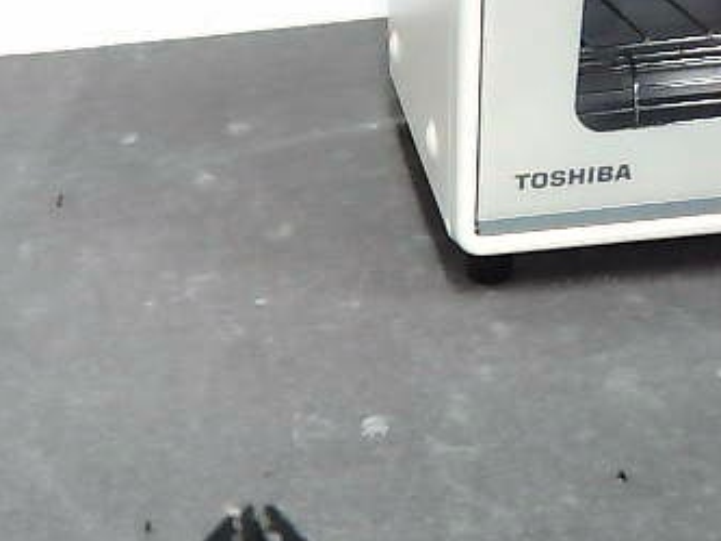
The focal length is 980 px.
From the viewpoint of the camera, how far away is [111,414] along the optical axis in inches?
13.61

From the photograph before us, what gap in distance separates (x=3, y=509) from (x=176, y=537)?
0.201 ft

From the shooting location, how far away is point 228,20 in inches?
29.22

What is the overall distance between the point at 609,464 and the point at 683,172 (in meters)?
0.119

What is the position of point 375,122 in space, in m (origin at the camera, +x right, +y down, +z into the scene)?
(0.008, -0.084, 0.574)

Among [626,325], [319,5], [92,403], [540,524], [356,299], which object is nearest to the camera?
[540,524]

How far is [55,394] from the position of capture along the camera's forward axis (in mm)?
358

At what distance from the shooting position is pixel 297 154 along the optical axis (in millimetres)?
540

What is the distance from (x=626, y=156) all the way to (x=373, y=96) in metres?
0.263

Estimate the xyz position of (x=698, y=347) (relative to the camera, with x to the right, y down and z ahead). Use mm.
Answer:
(119, 28, 365)

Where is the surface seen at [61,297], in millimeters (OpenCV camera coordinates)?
(-131, 11, 421)

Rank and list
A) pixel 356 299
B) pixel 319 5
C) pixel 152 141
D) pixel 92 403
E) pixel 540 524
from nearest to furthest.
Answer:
pixel 540 524, pixel 92 403, pixel 356 299, pixel 152 141, pixel 319 5

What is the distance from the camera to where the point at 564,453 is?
319 mm

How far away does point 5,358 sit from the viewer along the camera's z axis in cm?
38.1

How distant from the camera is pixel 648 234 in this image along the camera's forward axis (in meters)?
0.383

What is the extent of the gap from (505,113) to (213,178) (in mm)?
207

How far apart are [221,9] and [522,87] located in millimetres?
437

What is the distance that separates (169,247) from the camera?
0.456 metres

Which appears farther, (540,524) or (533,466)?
(533,466)

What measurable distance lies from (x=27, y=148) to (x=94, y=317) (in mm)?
211

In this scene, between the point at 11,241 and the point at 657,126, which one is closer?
the point at 657,126

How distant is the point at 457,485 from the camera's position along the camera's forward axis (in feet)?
1.010

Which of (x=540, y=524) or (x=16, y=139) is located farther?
(x=16, y=139)
